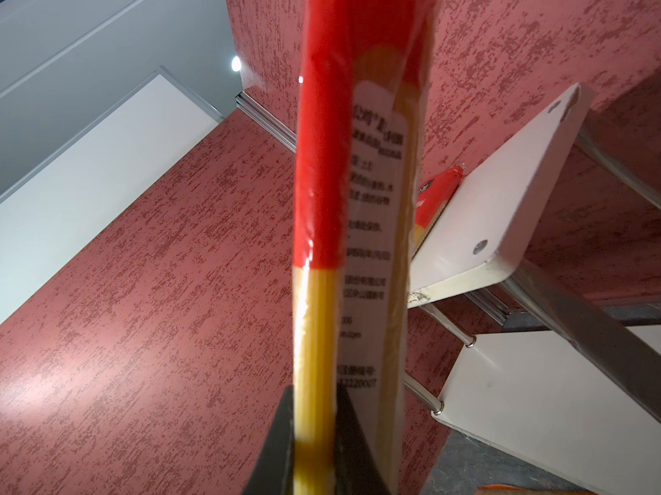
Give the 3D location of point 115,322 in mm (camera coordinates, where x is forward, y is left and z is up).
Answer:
(638, 517, -169)

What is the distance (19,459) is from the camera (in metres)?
0.547

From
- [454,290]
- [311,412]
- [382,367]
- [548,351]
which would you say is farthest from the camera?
[548,351]

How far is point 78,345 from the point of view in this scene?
0.613m

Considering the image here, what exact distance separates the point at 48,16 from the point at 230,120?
1157 mm

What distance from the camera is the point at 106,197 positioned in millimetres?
720

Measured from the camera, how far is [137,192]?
29.02 inches

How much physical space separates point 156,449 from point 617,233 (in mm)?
930

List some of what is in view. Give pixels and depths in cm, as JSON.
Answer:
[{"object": "shelved red pack", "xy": [436, 192], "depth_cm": 36.5}]

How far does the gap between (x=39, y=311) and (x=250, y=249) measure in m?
0.511

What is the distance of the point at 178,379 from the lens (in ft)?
2.076

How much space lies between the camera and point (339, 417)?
0.076m

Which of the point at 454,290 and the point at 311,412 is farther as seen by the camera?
the point at 454,290

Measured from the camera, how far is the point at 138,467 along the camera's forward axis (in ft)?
1.904

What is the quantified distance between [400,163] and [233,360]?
69.0 centimetres

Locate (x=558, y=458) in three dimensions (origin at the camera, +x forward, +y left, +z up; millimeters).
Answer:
(371, -276, -241)

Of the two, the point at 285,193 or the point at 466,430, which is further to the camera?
the point at 285,193

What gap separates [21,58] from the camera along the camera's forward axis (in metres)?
1.128
